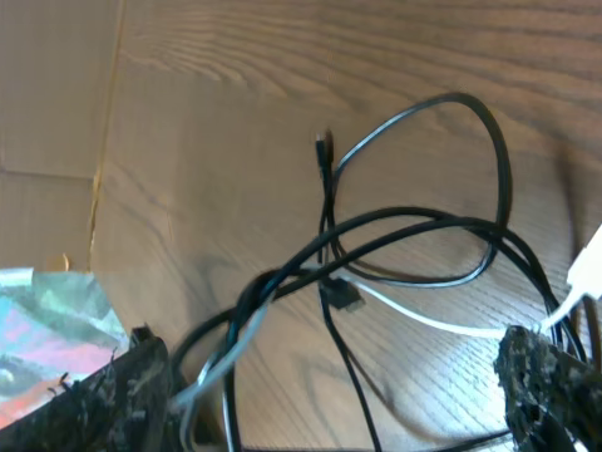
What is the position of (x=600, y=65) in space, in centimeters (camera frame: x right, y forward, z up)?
(14.6, 18.8, 7.8)

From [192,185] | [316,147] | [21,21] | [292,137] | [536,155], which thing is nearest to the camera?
[536,155]

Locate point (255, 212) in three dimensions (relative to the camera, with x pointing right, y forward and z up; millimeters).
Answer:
(-45, 416, 13)

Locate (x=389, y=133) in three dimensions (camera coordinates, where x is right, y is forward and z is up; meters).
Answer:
(0.063, 0.286, 0.066)

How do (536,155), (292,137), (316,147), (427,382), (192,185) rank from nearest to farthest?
(536,155)
(427,382)
(316,147)
(292,137)
(192,185)

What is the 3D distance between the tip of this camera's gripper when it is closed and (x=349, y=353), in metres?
0.229

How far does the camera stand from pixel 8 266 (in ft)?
2.786

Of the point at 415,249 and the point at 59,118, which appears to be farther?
the point at 59,118

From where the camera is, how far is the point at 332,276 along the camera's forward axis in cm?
32.7

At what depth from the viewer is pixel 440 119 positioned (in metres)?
0.255

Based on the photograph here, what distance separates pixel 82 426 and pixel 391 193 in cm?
24.4

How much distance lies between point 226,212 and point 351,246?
19.5 cm

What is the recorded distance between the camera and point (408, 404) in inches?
10.60

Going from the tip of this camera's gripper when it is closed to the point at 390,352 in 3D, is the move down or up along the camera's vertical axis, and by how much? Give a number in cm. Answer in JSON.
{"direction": "down", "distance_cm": 5.4}

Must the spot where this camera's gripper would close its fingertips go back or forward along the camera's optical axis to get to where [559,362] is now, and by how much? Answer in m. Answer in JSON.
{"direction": "back", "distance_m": 0.020}

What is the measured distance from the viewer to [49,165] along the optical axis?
81.8cm

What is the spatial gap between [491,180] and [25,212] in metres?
0.885

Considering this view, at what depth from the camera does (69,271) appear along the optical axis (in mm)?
920

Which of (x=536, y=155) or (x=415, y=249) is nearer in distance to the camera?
(x=536, y=155)

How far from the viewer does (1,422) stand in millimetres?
966

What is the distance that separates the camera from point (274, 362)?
38.8cm

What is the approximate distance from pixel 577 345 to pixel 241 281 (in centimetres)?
31.4

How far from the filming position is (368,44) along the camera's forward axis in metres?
0.304

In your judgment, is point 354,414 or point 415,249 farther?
point 354,414

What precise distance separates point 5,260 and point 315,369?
78.4 centimetres

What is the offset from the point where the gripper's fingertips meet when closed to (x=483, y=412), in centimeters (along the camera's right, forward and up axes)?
(10.1, 13.4, -7.3)

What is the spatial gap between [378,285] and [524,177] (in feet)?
0.404
